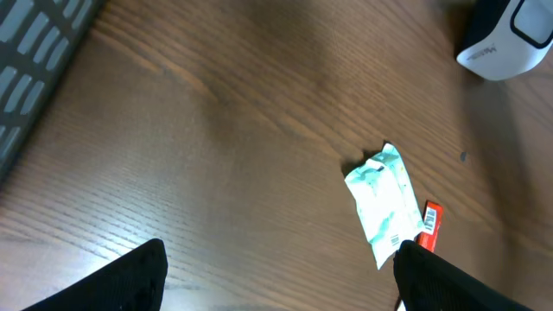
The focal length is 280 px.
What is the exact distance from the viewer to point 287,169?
31.6cm

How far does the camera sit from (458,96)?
0.395 m

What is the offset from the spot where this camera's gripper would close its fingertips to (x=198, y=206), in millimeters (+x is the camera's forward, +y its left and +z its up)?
(191, 80, -18)

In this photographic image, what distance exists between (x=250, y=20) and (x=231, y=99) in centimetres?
8.9

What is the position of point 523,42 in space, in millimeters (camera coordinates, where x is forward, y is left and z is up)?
(343, -303, 140)

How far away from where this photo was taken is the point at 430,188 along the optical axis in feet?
1.251

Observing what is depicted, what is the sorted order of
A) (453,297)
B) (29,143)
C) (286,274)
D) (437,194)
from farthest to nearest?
(437,194), (286,274), (29,143), (453,297)

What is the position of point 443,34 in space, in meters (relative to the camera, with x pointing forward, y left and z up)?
(0.385, -0.230, 0.169)

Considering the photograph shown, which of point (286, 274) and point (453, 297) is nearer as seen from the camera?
point (453, 297)

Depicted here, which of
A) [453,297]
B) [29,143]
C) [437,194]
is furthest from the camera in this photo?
[437,194]

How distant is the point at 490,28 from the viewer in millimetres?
341

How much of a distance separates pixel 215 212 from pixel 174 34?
0.185 meters

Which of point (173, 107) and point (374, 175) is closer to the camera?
point (173, 107)

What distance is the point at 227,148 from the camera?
0.968ft

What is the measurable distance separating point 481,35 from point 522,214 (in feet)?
0.969

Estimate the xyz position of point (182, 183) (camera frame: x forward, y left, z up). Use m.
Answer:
(0.282, 0.096, -0.028)

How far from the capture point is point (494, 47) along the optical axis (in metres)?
0.347

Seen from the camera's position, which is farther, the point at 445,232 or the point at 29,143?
the point at 445,232

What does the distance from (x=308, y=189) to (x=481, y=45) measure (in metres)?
0.287

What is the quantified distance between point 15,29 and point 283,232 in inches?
10.64

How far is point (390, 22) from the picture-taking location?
1.170ft

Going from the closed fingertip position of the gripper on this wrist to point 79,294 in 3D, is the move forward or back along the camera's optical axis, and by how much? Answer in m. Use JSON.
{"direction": "back", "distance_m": 0.035}

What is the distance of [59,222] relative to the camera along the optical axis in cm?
25.0

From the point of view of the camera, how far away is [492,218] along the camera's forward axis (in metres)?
0.422

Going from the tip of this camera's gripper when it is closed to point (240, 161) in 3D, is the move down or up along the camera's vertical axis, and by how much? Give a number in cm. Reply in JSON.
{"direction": "up", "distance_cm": 2.8}

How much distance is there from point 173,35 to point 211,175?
0.474 feet

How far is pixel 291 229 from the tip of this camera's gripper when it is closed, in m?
0.229
